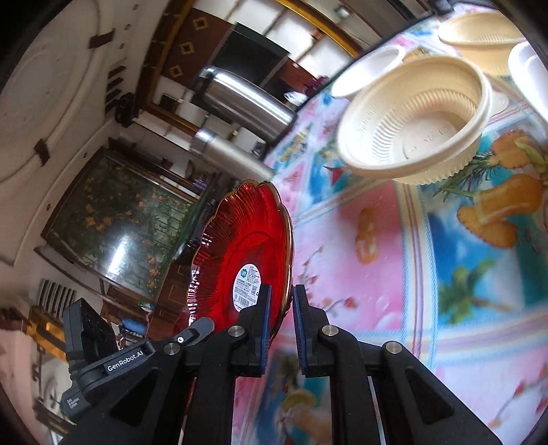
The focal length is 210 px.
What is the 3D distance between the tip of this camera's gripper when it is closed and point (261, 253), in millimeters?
45

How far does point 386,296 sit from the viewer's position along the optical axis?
0.120m

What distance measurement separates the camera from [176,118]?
8.000ft

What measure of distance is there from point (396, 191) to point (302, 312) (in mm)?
124

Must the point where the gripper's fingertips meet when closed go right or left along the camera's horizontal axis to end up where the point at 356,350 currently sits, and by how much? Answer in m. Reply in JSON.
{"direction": "right", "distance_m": 0.026}

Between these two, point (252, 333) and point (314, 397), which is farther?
point (314, 397)

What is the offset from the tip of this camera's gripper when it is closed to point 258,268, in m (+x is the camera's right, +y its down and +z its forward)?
(-0.018, -0.010, 0.035)

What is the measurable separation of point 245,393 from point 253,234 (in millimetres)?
171

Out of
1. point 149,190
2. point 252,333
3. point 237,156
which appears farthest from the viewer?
point 149,190

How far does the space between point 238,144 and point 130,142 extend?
212.6 centimetres

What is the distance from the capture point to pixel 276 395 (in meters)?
0.147

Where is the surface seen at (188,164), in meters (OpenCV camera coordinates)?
(-1.579, -1.241, 3.283)

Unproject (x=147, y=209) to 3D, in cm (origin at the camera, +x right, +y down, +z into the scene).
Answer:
(-207.4, -41.0, 282.6)

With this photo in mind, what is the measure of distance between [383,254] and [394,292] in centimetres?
3.0

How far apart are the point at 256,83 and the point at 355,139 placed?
7.827 feet

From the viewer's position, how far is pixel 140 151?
2.964 metres

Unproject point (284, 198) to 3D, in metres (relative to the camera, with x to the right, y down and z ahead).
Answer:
(0.007, -0.058, 0.333)

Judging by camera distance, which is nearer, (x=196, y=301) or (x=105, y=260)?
(x=196, y=301)

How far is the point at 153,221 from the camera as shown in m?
2.841

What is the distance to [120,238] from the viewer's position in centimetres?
242.2

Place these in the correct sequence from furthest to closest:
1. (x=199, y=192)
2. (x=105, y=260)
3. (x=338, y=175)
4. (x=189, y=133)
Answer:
(x=199, y=192) > (x=189, y=133) > (x=105, y=260) > (x=338, y=175)

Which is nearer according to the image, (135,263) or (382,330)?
(382,330)

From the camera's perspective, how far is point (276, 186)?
0.388 metres

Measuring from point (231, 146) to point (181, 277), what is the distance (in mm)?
2815

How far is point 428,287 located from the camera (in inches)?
3.85

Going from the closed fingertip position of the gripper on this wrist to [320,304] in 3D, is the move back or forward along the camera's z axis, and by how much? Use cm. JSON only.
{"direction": "forward", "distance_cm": 3.7}

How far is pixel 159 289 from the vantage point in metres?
2.554
